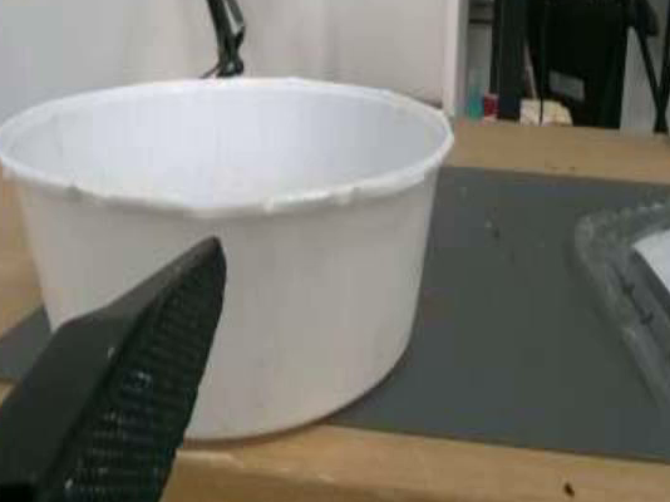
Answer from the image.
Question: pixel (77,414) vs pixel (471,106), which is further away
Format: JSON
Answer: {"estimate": "pixel (471,106)"}

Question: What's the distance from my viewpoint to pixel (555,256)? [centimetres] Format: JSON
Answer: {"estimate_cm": 44.4}

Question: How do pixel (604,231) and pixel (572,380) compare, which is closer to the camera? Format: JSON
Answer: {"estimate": "pixel (572,380)"}

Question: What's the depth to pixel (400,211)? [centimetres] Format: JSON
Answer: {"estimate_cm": 27.0}

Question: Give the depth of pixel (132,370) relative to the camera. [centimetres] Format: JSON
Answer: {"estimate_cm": 9.1}

